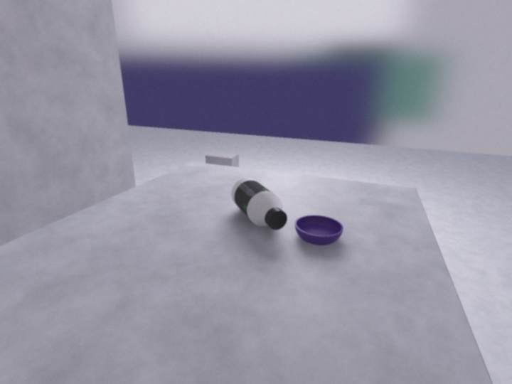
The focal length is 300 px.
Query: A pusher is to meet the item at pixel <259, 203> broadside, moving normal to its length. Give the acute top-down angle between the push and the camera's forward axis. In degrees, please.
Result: 66
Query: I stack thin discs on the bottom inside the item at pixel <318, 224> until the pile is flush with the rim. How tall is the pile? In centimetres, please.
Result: 1.4
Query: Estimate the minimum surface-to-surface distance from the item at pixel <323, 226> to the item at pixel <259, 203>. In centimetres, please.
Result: 1.3
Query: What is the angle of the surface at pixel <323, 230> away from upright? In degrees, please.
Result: 89
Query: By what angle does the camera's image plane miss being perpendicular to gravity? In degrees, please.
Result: 70
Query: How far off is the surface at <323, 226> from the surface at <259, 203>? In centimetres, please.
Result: 10.5
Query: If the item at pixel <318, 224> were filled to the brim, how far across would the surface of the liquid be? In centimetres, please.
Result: 6.4
